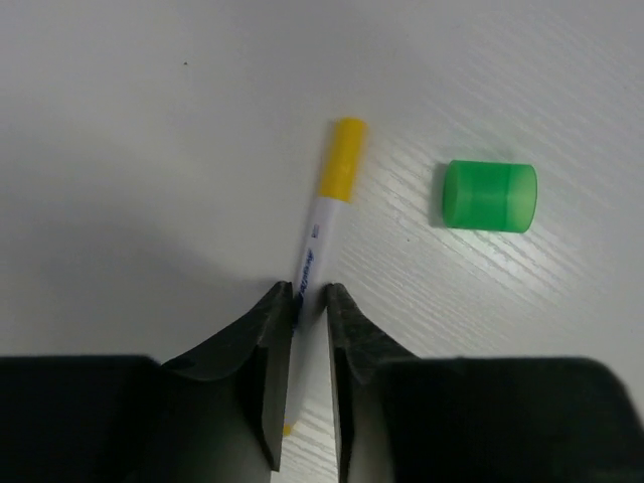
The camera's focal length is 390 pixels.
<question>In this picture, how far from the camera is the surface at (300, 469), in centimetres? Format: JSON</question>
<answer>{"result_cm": 15.8}</answer>
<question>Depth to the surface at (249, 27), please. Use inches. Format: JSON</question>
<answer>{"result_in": 5.6}</answer>
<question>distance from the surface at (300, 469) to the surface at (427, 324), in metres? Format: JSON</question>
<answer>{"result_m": 0.078}</answer>
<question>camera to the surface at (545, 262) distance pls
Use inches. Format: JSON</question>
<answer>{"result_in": 6.4}</answer>
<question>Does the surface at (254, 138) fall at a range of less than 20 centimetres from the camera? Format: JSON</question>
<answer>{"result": true}</answer>
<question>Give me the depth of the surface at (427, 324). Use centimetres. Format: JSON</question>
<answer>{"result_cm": 15.9}</answer>
